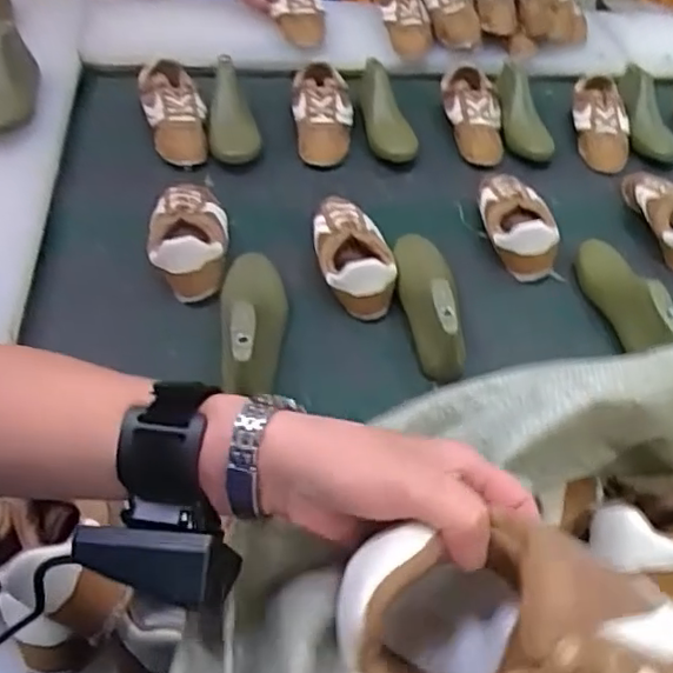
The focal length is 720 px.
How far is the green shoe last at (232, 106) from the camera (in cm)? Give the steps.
Endpoints: (228, 56), (228, 166)
Real span ~ 17.0 cm
Span in the image = 166 - 56 = 110 px
Depth = focal length * real span / span in the image = 720 * 17.0 / 110 = 111.3 cm
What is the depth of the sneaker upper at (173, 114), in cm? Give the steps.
Endpoints: (157, 60), (192, 168)
Real span ~ 17.7 cm
Span in the image = sqrt((192 - 157)**2 + (168 - 60)**2) = 114 px
Depth = focal length * real span / span in the image = 720 * 17.7 / 114 = 111.8 cm
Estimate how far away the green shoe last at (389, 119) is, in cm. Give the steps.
Endpoints: (366, 61), (412, 162)
Real span ~ 18.4 cm
Span in the image = sqrt((412 - 366)**2 + (162 - 61)**2) = 111 px
Depth = focal length * real span / span in the image = 720 * 18.4 / 111 = 119.4 cm
